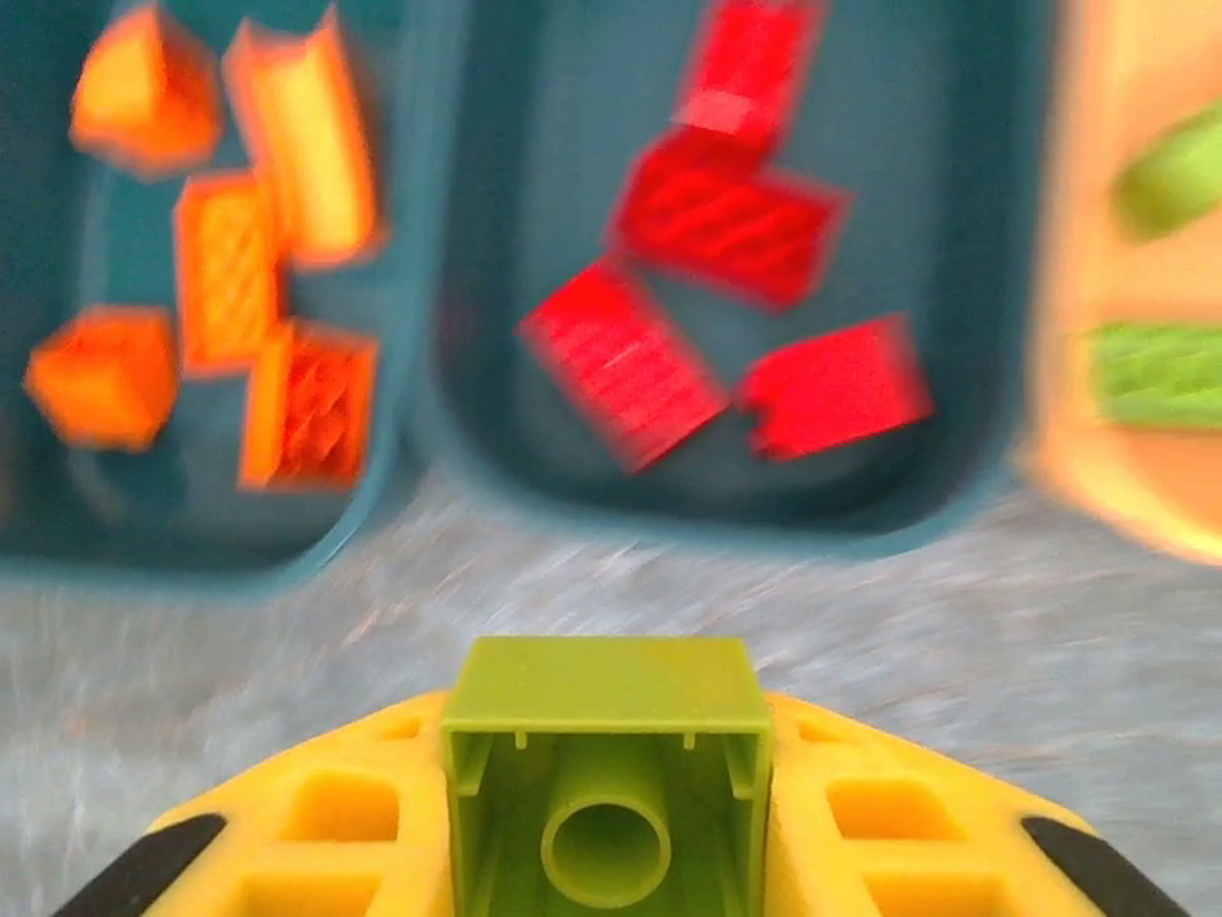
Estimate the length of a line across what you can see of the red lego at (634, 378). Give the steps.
Actual span: about 6.2 cm
Edges: (561, 288), (682, 437)
Span in the image = sqrt((682 - 561)^2 + (437 - 288)^2) = 192 px
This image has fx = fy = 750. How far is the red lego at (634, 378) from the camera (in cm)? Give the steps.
Distance from the camera = focal length * actual span / span in the image = 750 * 6.2 / 192 = 24.2 cm
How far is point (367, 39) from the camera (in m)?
0.275
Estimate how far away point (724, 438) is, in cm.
25.2
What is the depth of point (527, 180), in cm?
26.3
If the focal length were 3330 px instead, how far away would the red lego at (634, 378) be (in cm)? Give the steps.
Distance from the camera = focal length * actual span / span in the image = 3330 * 6.2 / 192 = 107.5 cm
